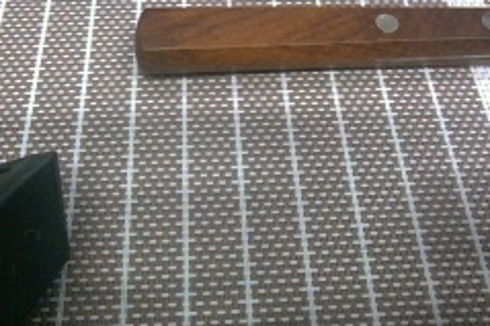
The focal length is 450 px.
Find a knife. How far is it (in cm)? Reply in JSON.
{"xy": [197, 39], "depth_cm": 11.0}
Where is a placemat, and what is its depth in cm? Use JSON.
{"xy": [286, 273], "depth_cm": 9.4}
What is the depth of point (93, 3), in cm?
12.6
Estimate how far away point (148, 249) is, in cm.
9.6
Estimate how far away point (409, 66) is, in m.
0.117
